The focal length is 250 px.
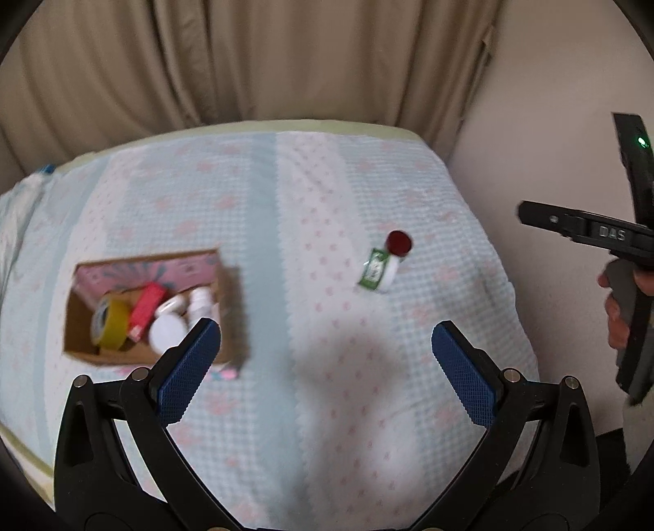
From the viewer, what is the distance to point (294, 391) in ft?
1.076

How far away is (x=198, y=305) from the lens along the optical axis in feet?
1.121

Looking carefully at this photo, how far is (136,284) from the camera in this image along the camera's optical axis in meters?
0.350

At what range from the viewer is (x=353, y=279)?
0.443 meters

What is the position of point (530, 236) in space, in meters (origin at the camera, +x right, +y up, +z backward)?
(0.548, 0.046, -0.519)

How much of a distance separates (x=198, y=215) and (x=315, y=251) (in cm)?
26.0

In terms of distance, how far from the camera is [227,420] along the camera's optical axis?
28.7 cm

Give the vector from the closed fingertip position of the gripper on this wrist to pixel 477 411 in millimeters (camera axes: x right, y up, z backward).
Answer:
(52, -20, 67)

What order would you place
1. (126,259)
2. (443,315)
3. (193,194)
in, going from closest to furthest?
(126,259)
(443,315)
(193,194)

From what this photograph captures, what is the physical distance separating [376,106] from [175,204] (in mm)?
682

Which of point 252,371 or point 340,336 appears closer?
point 252,371

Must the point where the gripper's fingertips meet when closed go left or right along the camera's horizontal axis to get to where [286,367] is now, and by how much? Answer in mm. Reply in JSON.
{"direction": "left", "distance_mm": 61}

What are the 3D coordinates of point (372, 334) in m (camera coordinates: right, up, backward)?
(0.072, -0.130, -0.390)

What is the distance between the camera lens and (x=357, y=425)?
306 millimetres

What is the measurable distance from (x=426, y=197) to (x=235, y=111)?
0.680 meters

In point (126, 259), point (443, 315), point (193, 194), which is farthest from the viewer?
point (193, 194)

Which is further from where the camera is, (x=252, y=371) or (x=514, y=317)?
(x=514, y=317)

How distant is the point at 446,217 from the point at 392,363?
1.221 ft

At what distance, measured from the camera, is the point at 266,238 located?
0.467m

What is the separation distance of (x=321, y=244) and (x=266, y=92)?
0.527 metres

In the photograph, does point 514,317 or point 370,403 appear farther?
point 514,317

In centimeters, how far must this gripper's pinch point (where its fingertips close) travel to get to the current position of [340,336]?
27.2

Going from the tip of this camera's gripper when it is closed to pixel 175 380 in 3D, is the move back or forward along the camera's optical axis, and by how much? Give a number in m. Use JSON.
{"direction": "back", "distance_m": 0.064}

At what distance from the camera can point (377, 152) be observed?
653 millimetres

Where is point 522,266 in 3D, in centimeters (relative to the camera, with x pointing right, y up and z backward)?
(54.1, -3.7, -55.0)

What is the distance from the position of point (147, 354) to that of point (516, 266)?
879 mm

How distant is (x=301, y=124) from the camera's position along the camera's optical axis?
696 mm
